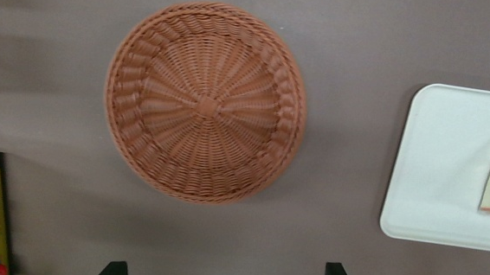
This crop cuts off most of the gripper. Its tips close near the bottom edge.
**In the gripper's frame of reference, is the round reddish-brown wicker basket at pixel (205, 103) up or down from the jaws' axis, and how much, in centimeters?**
up by 7.9

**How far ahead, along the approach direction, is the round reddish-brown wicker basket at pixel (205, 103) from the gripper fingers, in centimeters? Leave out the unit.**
38.1

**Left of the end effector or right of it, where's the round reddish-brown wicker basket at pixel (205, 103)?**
left

